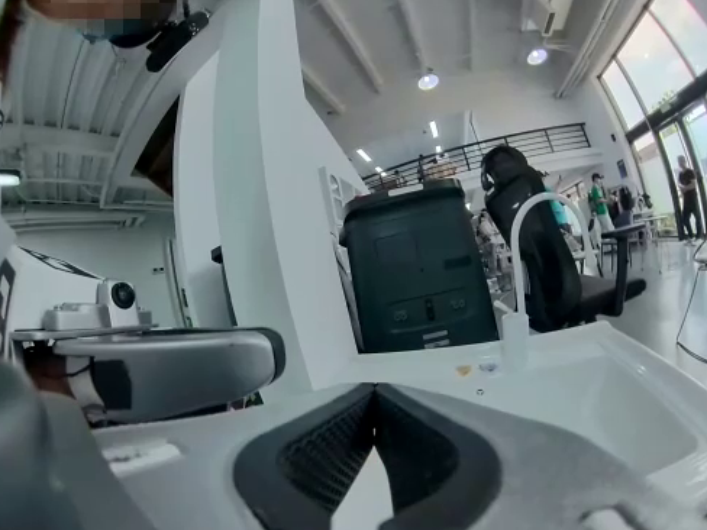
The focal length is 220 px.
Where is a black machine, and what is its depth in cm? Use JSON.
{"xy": [417, 280], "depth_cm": 81.4}
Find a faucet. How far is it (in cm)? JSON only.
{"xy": [516, 262], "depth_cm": 39.1}
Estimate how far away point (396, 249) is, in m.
0.817
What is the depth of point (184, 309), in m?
2.848
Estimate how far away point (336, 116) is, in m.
5.208
